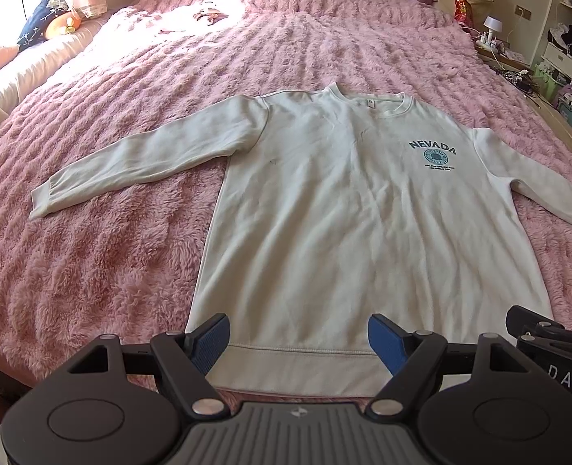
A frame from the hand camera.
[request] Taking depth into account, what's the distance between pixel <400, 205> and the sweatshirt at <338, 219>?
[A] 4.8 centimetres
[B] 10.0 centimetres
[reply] [B] 10.0 centimetres
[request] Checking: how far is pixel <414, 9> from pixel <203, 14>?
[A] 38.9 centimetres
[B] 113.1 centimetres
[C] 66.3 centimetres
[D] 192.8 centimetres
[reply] [B] 113.1 centimetres
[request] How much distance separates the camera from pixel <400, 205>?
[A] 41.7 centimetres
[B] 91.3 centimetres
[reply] [A] 41.7 centimetres
